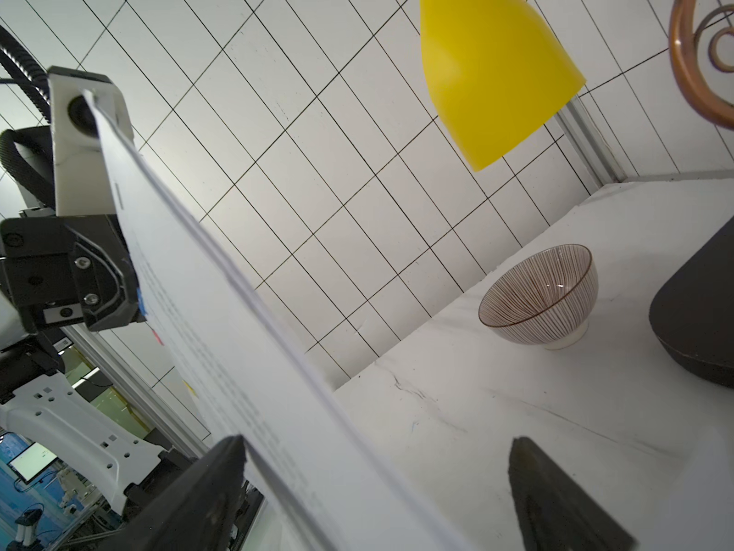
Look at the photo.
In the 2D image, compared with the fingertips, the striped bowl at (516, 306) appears higher.
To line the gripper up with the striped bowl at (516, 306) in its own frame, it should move 15.6 centimetres right and 9.8 centimetres down.
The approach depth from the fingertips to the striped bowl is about 23.5 centimetres.
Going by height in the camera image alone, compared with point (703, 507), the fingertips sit higher.
